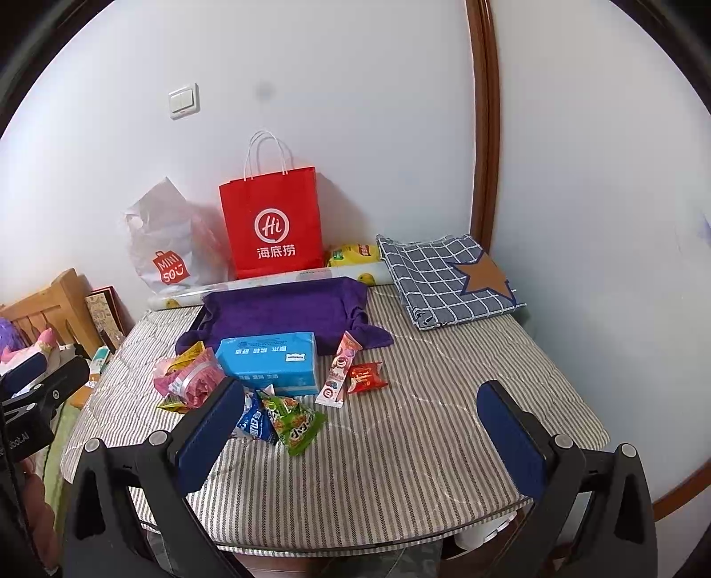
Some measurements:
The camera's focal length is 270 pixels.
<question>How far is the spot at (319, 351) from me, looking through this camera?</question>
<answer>Around 17.2 inches.</answer>
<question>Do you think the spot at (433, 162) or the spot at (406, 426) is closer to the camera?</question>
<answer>The spot at (406, 426).</answer>
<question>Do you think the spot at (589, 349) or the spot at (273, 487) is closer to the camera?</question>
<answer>The spot at (273, 487).</answer>
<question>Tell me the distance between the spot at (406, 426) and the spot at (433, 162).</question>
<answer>Around 25.4 inches.</answer>
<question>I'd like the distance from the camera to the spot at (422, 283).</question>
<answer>Around 22.3 inches.</answer>
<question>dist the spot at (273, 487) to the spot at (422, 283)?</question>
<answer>Around 18.2 inches.</answer>
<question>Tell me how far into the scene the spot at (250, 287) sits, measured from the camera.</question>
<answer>Around 23.0 inches.</answer>
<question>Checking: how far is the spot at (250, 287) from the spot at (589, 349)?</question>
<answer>Around 28.5 inches.</answer>
